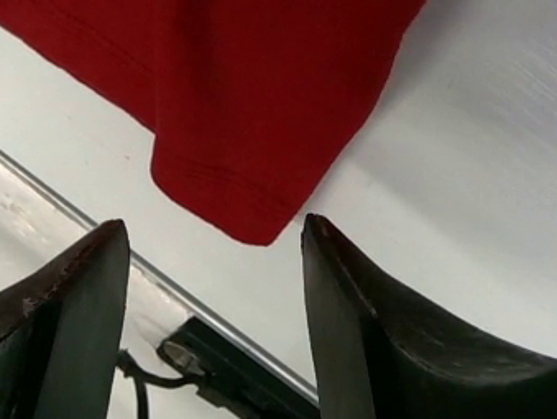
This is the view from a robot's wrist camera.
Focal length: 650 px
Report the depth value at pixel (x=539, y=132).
0.160 m.
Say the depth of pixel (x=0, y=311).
0.092 m.
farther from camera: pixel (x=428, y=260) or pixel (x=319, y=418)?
Pixel (x=319, y=418).
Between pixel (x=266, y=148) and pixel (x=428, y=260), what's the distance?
0.067 m.
